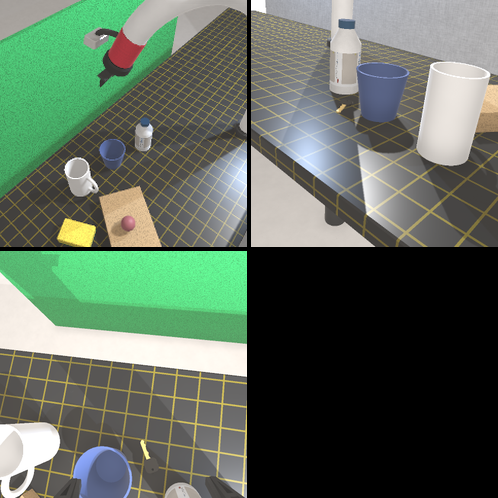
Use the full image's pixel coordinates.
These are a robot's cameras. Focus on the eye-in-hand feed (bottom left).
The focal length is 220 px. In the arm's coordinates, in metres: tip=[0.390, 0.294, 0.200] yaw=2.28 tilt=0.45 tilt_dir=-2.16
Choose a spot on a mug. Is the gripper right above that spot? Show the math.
Mug: at (9, 449)
Going straight down, the gripper lands at: (148, 433)
Offset right in the picture ≈ -0.222 m
Offset up in the picture ≈ -0.020 m
Picture right, in the arm's axes = (cos(yaw), sin(yaw)) = (cos(2.28), sin(2.28)) = (-0.651, 0.759)
Picture up, in the arm's axes = (-sin(yaw), cos(yaw)) = (-0.759, -0.651)
Move = offset right × picture right + offset up × picture up = -0.222 × (-0.651, 0.759) + (-0.020) × (-0.759, -0.651) = (0.160, -0.155) m
Goal = tip + move = (0.390, 0.294) + (0.160, -0.155) = (0.550, 0.139) m
Length of the move = √(0.160² + (-0.155)²) = 0.223 m
Lined up (within 0.02 m)? 0.223 ≥ 0.02, so no
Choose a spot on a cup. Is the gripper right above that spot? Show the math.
Cup: at (103, 473)
Going straight down, the gripper lands at: (148, 433)
Offset right in the picture ≈ -0.077 m
Offset up in the picture ≈ -0.065 m
Picture right, in the arm's axes = (cos(yaw), sin(yaw)) = (cos(2.28), sin(2.28)) = (-0.651, 0.759)
Picture up, in the arm's axes = (-sin(yaw), cos(yaw)) = (-0.759, -0.651)
Move = offset right × picture right + offset up × picture up = -0.077 × (-0.651, 0.759) + (-0.065) × (-0.759, -0.651) = (0.099, -0.016) m
Goal = tip + move = (0.390, 0.294) + (0.099, -0.016) = (0.489, 0.278) m
Length of the move = √(0.099² + (-0.016)²) = 0.100 m
Lined up (within 0.02 m)? 0.100 ≥ 0.02, so no
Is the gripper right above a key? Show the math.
Key: at (149, 461)
Going straight down, the gripper lands at: (148, 433)
Offset right in the picture ≈ 0.000 m
Offset up in the picture ≈ -0.045 m
Picture right, in the arm's axes = (cos(yaw), sin(yaw)) = (cos(2.28), sin(2.28)) = (-0.651, 0.759)
Picture up, in the arm's axes = (-sin(yaw), cos(yaw)) = (-0.759, -0.651)
Move = offset right × picture right + offset up × picture up = 0.000 × (-0.651, 0.759) + (-0.045) × (-0.759, -0.651) = (0.034, 0.029) m
Goal = tip + move = (0.390, 0.294) + (0.034, 0.029) = (0.424, 0.323) m
Length of the move = √(0.034² + 0.029²) = 0.045 m
Lined up (within 0.02 m)? 0.045 ≥ 0.02, so no
